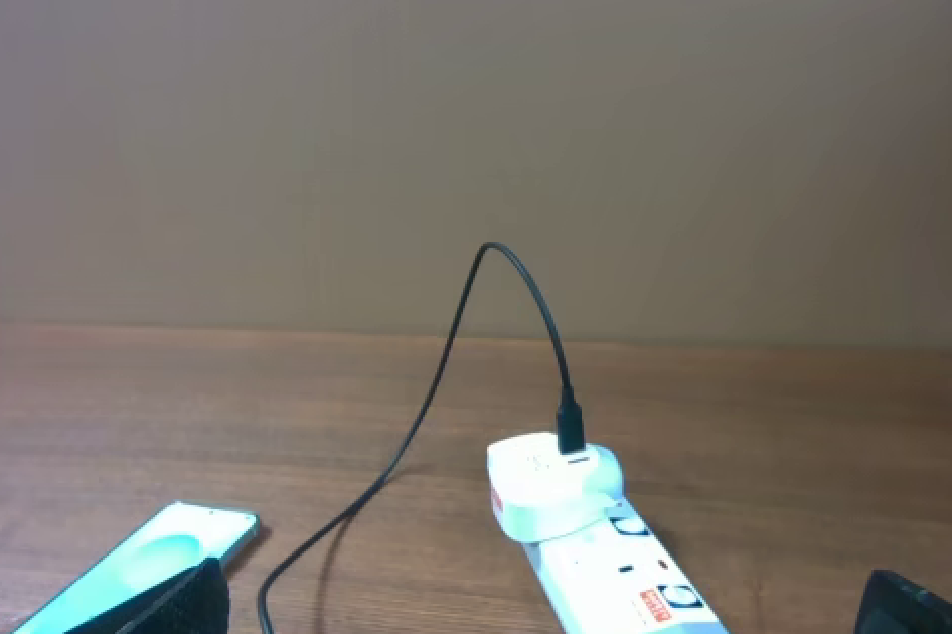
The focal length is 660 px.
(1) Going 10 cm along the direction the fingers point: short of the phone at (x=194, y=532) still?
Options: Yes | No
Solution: Yes
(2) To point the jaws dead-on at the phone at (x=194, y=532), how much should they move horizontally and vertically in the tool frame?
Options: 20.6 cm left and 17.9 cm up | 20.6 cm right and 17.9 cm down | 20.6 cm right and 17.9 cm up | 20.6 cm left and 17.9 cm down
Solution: 20.6 cm left and 17.9 cm down
